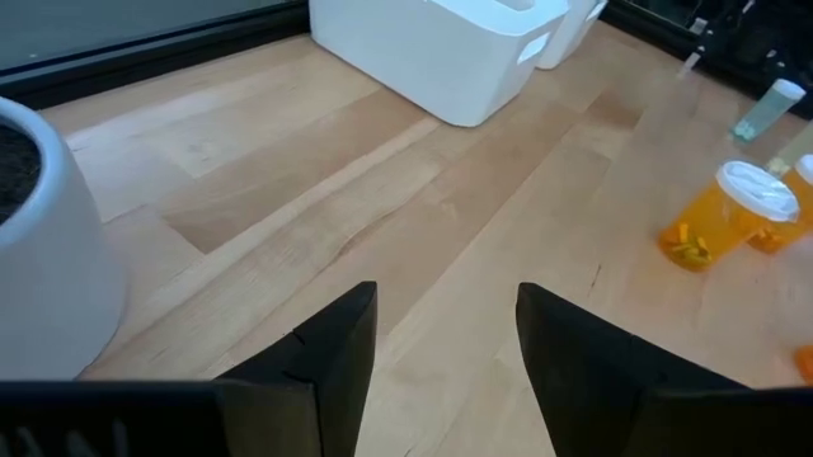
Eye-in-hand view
If you read the photo like a line of Hebrew text, does the plant pot seen at <64, 290> come after or before the middle?
After

Which side, left or right, should the arm veer to avoid clipping the plant pot seen at <64, 290>?
Right

